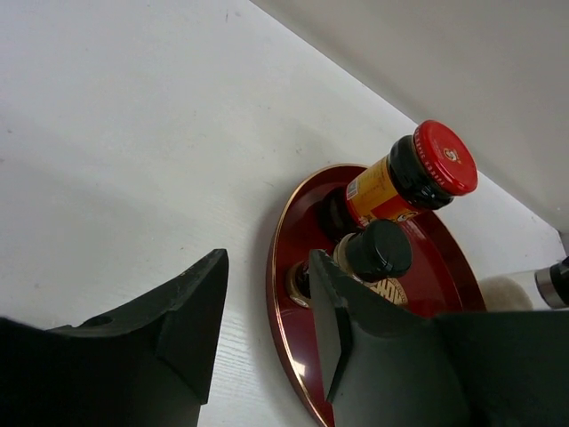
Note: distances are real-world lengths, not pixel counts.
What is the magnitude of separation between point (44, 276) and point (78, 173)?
7.7 centimetres

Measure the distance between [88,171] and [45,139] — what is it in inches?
1.41

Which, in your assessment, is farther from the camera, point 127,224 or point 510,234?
point 510,234

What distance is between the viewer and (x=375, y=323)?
7.0cm

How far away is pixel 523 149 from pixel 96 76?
687 mm

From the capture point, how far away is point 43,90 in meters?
0.259

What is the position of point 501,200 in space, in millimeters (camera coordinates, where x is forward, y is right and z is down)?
(646, 421, -34)

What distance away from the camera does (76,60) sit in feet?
0.934

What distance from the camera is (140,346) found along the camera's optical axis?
61 mm

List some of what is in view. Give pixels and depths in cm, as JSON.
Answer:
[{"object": "smaller black-capped bottle", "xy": [378, 250], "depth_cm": 21.9}, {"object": "red dish", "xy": [435, 267], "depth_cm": 43.0}, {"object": "red-capped bottle", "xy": [419, 168], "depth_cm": 25.7}, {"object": "table", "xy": [133, 133], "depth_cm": 28.5}]

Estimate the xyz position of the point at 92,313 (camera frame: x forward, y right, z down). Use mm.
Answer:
(218, -117, 60)

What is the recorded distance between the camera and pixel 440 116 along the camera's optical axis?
1.980 feet

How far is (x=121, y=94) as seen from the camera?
29.4 centimetres

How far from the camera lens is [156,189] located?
0.276 meters

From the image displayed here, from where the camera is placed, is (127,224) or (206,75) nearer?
(127,224)

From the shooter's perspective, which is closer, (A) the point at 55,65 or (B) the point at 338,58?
(A) the point at 55,65

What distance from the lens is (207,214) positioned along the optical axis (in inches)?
11.49

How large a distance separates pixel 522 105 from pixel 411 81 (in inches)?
7.18
